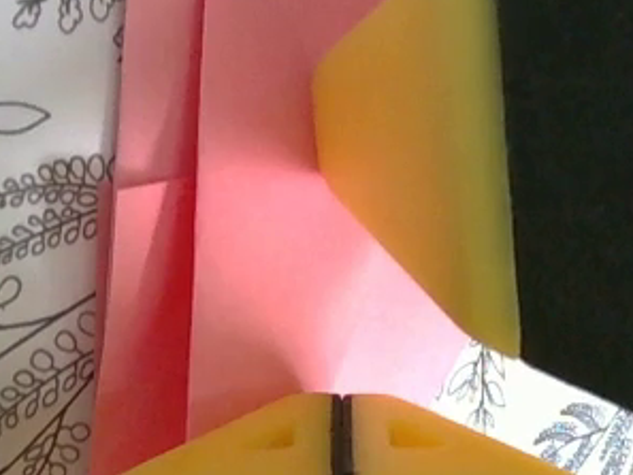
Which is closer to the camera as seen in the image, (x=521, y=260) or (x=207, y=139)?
(x=521, y=260)

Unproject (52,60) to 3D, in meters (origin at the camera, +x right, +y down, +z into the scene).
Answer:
(-0.028, -0.019, 0.087)

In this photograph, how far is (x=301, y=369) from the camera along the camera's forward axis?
0.114 metres

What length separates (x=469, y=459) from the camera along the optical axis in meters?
0.076

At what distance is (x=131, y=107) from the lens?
0.309 ft

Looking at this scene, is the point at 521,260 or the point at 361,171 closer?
the point at 521,260

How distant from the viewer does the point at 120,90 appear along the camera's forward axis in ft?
0.305

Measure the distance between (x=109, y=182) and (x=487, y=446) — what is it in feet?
0.160

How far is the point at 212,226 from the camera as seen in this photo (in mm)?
101

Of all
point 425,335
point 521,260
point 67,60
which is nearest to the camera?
point 521,260

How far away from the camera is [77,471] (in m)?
0.097

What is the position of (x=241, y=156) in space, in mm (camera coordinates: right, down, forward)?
(-9, -10, 102)

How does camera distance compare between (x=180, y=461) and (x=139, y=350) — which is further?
(x=139, y=350)

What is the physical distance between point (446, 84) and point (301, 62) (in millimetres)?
41

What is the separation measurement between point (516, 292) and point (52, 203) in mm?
50

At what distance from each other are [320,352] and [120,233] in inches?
1.39

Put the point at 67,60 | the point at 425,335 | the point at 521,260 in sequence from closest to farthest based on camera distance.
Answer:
the point at 521,260
the point at 67,60
the point at 425,335

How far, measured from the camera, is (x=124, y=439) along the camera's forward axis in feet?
0.326

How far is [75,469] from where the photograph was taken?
97mm

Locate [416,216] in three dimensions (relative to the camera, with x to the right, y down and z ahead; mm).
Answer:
(9, -2, 79)

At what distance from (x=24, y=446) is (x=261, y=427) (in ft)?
0.089

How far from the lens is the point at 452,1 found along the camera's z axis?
66 millimetres
